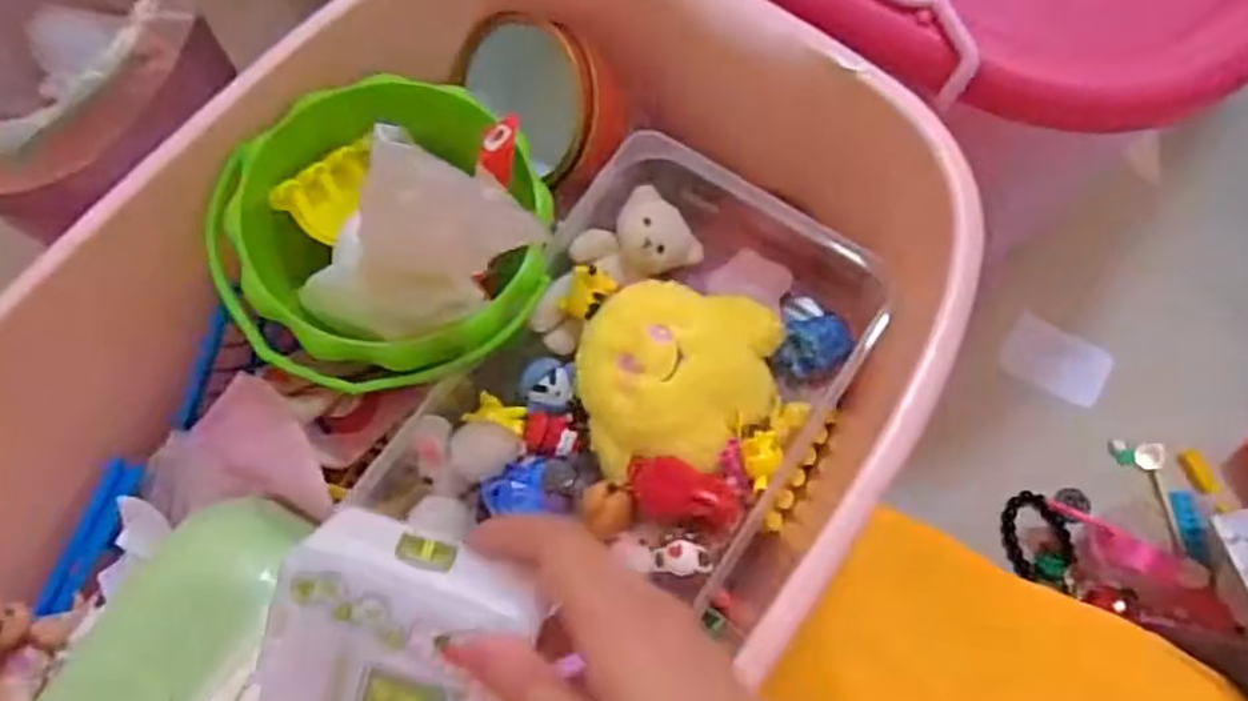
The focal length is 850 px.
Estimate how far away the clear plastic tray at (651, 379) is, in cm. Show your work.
Edges: (659, 131), (450, 541)
Physical span ~ 24.4 cm
Span in pixels = sqrt((659 - 450)**2 + (541 - 131)**2) = 460 px
Distance = focal length * physical span / span in pixels = 850 * 24.4 / 460 = 45.1 cm
